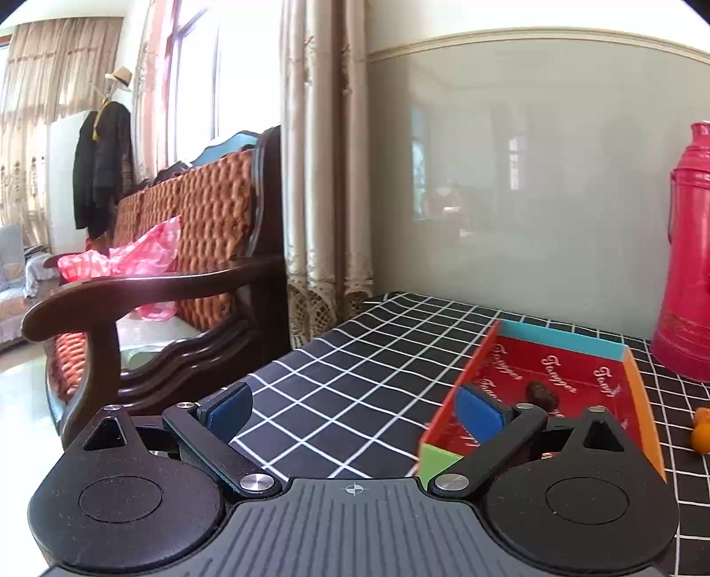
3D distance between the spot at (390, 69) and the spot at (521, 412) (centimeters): 72.5
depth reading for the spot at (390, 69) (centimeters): 57.5
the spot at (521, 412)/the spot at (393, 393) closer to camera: spot at (521, 412)
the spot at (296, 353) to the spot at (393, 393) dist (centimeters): 14.3
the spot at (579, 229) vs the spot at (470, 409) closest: spot at (470, 409)
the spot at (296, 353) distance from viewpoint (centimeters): 40.8
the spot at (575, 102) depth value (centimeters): 38.7
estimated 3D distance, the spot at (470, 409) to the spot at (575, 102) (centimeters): 57.2
